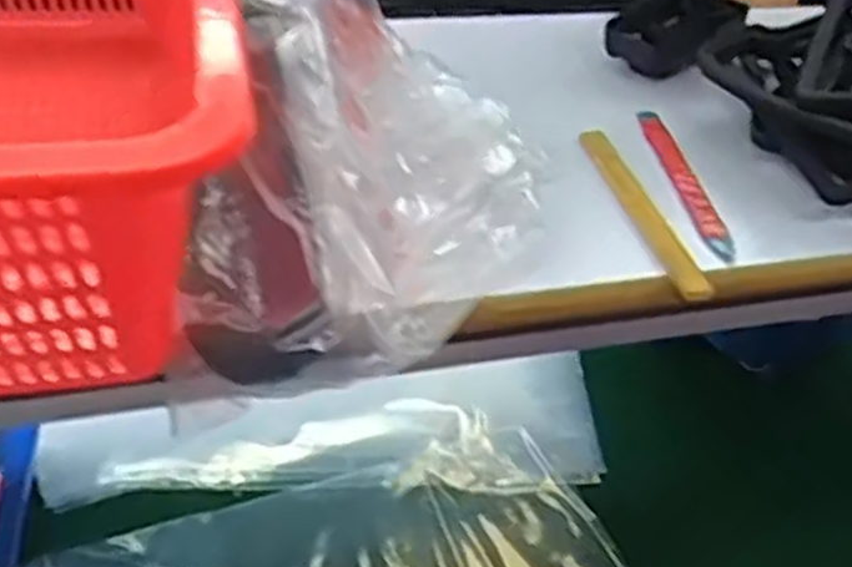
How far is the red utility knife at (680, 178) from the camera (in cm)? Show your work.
Opposite edges: (643, 111), (731, 262)
Actual size across the line of sight ≈ 9.4 cm
Apparent size = √((731 - 643)² + (262 - 111)²) = 175 px
Focal length ≈ 980 px
Distance = focal length · actual size / apparent size = 980 · 9.4 / 175 = 52.6 cm
